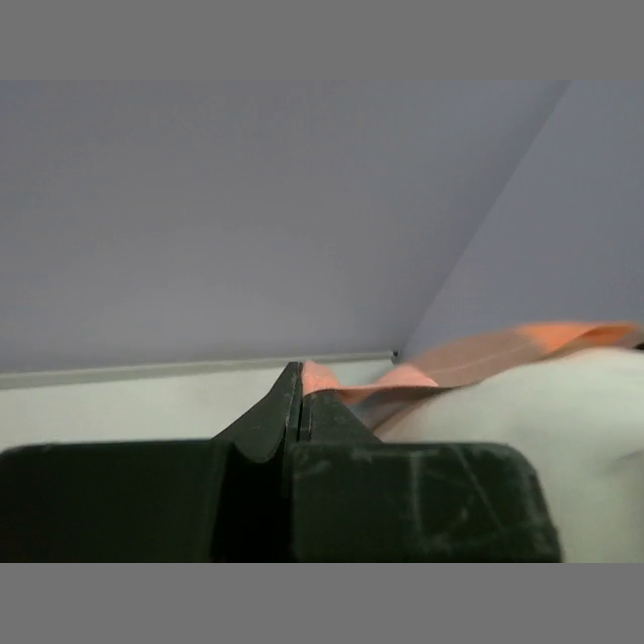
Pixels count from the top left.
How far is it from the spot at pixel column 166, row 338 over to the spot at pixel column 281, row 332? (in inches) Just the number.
9.7
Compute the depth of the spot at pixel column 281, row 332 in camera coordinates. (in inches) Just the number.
35.9
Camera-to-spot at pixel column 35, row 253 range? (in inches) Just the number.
23.5
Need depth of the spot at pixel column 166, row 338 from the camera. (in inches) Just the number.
31.4
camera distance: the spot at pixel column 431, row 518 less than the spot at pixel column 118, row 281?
yes
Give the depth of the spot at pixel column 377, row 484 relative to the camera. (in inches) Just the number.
1.3
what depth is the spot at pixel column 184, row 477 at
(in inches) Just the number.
1.4
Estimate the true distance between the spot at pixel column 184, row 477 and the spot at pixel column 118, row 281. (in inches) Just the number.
28.9
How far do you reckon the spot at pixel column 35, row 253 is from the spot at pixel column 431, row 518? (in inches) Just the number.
28.7
